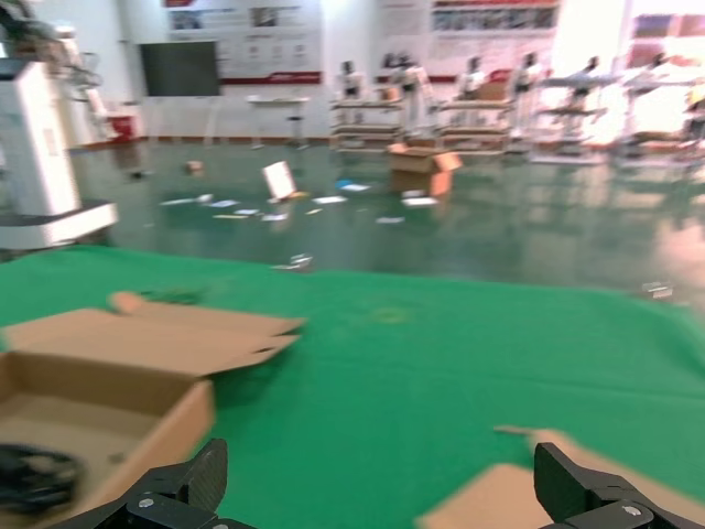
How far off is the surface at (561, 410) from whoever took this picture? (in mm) Roughly 447 millimetres from the viewpoint.
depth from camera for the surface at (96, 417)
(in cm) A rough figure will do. 44 centimetres.
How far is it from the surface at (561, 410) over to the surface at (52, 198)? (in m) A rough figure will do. roughly 3.32 metres
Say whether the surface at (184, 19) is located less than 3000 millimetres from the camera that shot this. Nope.
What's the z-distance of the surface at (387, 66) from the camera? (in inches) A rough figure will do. It's about 230 inches away.
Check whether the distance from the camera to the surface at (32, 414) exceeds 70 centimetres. Nope.
